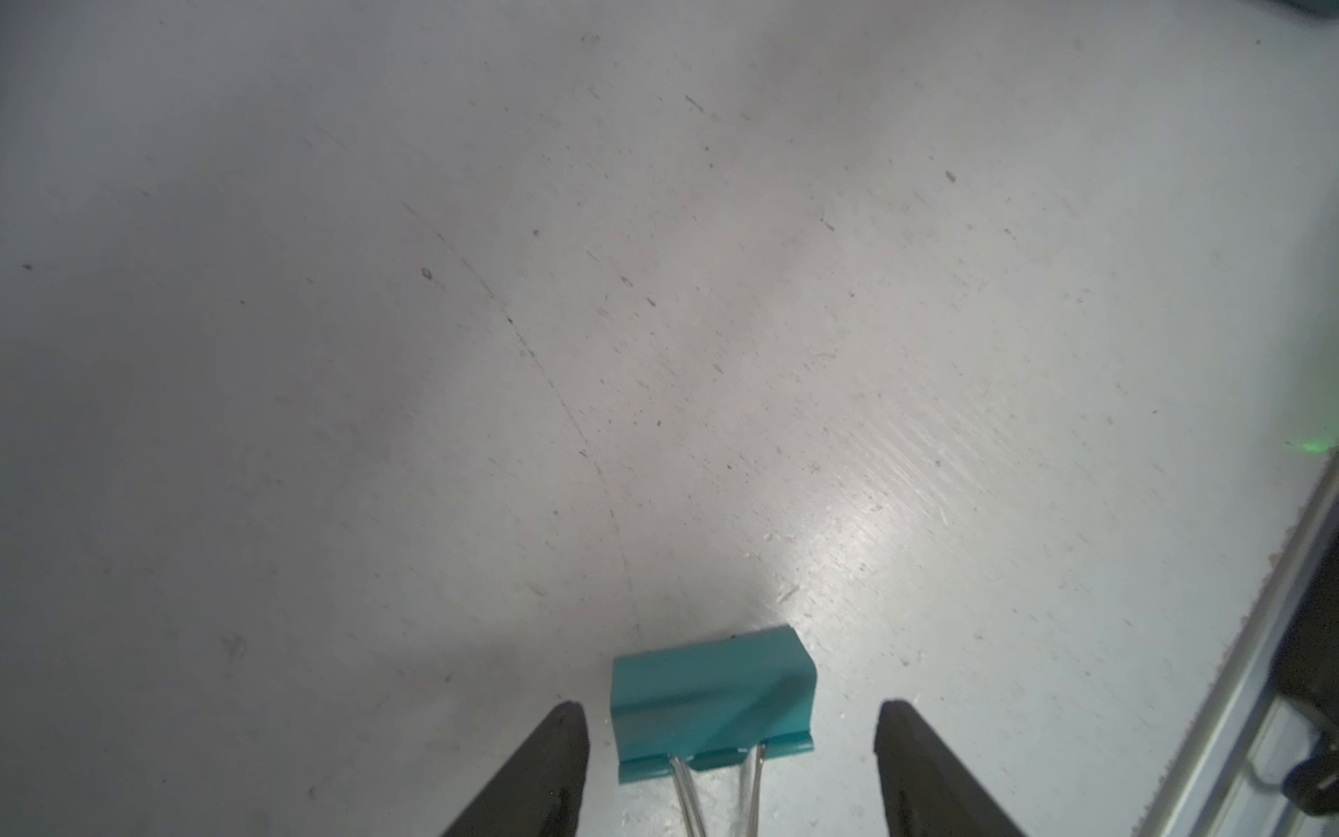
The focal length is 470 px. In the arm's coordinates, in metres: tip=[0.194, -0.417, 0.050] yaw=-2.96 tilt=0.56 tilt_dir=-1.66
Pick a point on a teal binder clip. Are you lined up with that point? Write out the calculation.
Teal binder clip: pixel (709, 695)
Where the gripper would land: (702, 691)
Gap right in the picture ≈ 0.002 m
Gap up in the picture ≈ 0.000 m
Picture right, in the arm's axes = (cos(yaw), sin(yaw)) = (cos(-2.96), sin(-2.96)) = (-0.984, -0.181)
Picture up, in the arm's axes = (-sin(yaw), cos(yaw)) = (0.181, -0.984)
Move = gap right × picture right + gap up × picture up = 0.002 × (-0.984, -0.181) + 0.000 × (0.181, -0.984) = (-0.002, 0.000) m
Target = tip + move = (0.194, -0.417) + (-0.002, 0.000) = (0.192, -0.417) m
Distance to move = √((-0.002)² + 0.000²) = 0.002 m
Lined up (within 0.02 m)? 0.002 < 0.02, so yes
